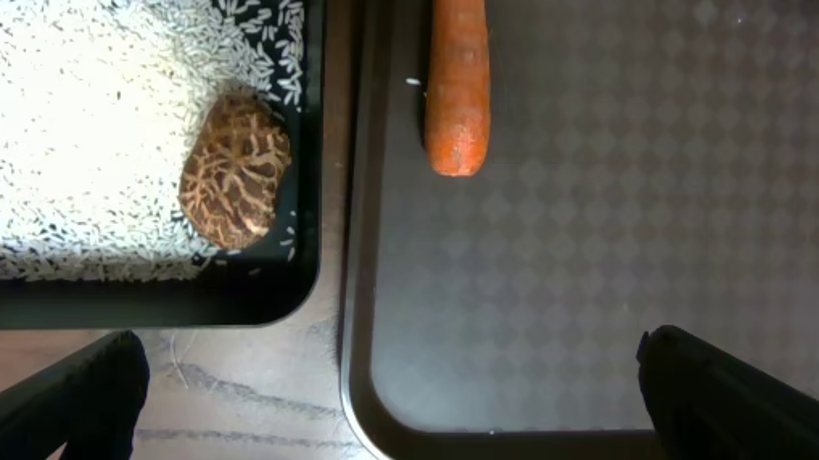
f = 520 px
Is the brown tray at 646,216's pixel x-coordinate greater than half the image width?
A: yes
B: no
Answer: A
From the camera's own point of view, is the brown tray at 646,216 toward its right or left?
A: right
B: left
Answer: A
